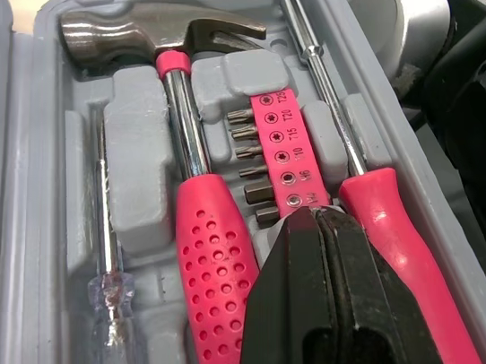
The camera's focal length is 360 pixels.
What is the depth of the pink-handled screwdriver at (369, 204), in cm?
11.3
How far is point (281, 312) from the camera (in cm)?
6.1
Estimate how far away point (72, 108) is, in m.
0.11
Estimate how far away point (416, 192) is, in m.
0.11
